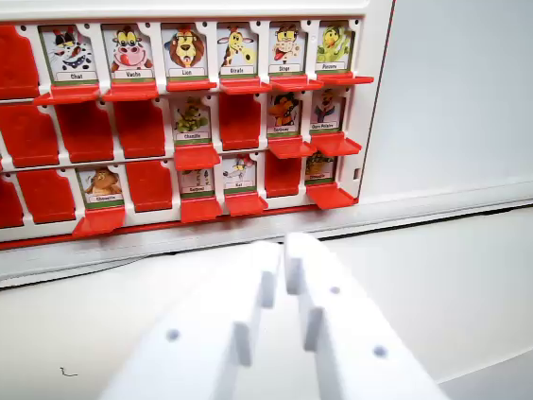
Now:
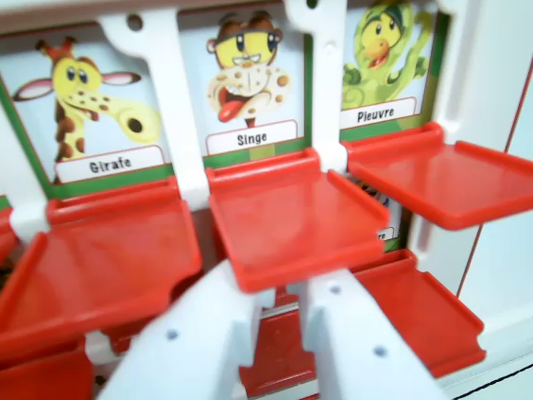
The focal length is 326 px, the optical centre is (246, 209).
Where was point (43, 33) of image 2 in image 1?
[231, 23]
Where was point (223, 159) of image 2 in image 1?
[273, 74]
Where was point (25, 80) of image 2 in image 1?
[221, 37]
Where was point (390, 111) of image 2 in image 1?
[335, 66]
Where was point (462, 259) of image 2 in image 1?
[365, 138]
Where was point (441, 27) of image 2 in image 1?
[353, 36]
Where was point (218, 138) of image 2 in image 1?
[273, 66]
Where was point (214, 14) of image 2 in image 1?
[279, 23]
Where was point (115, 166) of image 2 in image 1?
[238, 71]
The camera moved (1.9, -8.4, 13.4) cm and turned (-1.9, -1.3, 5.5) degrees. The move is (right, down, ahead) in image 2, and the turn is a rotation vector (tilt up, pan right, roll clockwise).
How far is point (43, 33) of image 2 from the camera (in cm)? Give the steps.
Match in image 1: (231, 23)
Lens distortion: small
With the camera's turn undone = (231, 23) rotated by (1.9, 1.3, -5.5) degrees = (220, 11)
Disparity in x = 220 - 43 = 177 px
Pixels from centre = 220 - 246 = -26 px
Depth = (focal length · move right - pixels from centre · move ahead) / disparity = (326 · 1.9 - (-26) · 13.4) / 177 = (619.4 - (-348.4)) / 177 = 967.8 / 177 = 5.5 cm
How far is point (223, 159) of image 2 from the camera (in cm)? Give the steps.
Match in image 1: (273, 74)
Lens distortion: small
With the camera's turn undone = (273, 74) rotated by (1.9, 1.3, -5.5) degrees = (267, 59)
Disparity in y = 59 - 159 = -100 px
Pixels from centre = 59 - 209 = -150 px
Depth = (focal length · move down - pixels from centre · move ahead) / disparity = (326 · (-8.4) - (-150) · 13.4) / (-100) = (-2738.4 - (-2010)) / (-100) = -728.4 / (-100) = 7.3 cm
